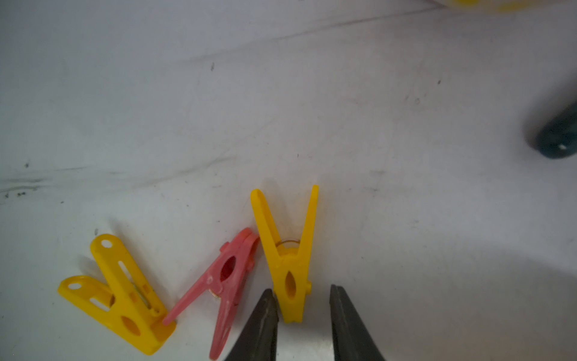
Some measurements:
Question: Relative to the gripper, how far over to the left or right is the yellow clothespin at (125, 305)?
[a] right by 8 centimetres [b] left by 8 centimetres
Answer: [b]

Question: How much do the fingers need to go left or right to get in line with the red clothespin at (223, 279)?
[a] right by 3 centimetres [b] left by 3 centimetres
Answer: [b]

